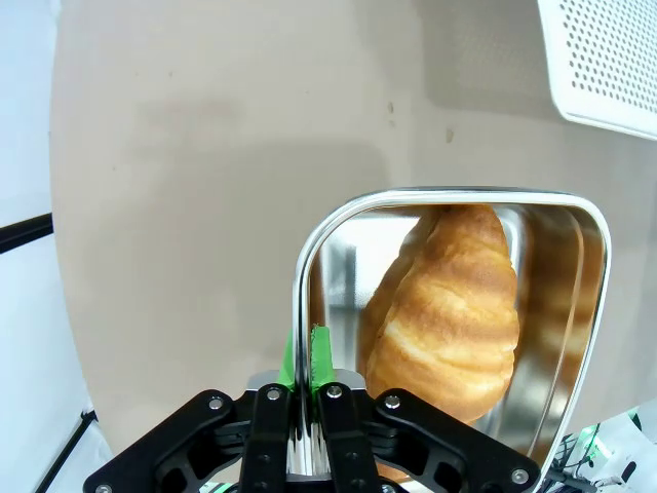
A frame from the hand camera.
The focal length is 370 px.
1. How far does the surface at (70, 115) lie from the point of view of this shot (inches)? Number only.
10.4
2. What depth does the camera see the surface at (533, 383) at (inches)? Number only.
7.2
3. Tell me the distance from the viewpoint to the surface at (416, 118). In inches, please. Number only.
11.9
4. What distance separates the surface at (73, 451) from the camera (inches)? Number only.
39.3
